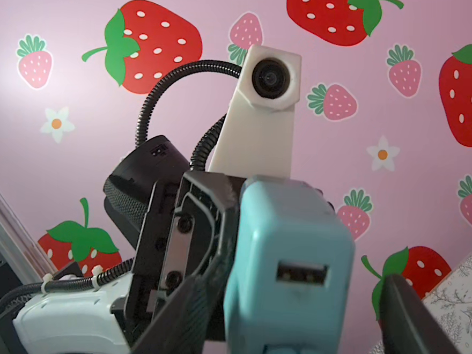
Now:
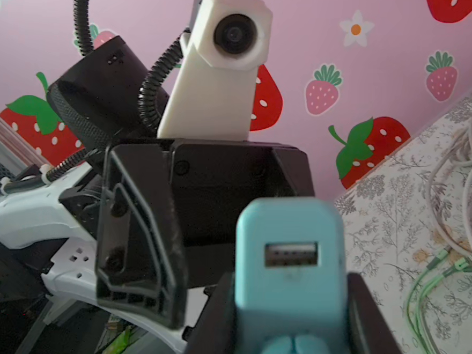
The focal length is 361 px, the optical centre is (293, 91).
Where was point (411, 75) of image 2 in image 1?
[443, 201]
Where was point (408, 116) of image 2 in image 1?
[446, 245]
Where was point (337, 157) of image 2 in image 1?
[372, 293]
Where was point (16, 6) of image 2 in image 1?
[74, 137]
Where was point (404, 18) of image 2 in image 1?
[429, 143]
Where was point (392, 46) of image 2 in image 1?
[420, 171]
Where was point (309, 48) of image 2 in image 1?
[338, 173]
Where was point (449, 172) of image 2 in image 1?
out of view
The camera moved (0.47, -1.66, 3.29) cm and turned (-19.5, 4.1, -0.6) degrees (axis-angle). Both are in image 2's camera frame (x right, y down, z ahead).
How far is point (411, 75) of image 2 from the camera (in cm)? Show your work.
In image 1: (443, 201)
Lens distortion: small, but non-square pixels can throw off triangulation
Depth ≈ 70.6 cm
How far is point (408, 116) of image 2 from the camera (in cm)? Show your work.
In image 1: (446, 245)
Lens distortion: small, but non-square pixels can throw off triangulation
Depth ≈ 72.9 cm
